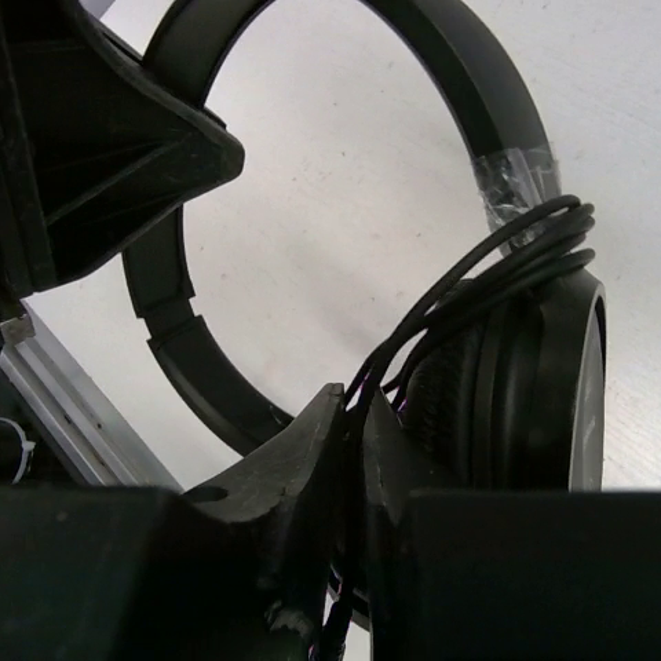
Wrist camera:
* **lateral correction for the headband @ x=477, y=81:** right by 1.1 inches
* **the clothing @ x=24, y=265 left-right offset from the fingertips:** not in the image
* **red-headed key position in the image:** not in frame
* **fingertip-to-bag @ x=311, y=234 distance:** no bag visible
* **distance from fingertips to the round earcup @ x=541, y=379:** 2.3 inches
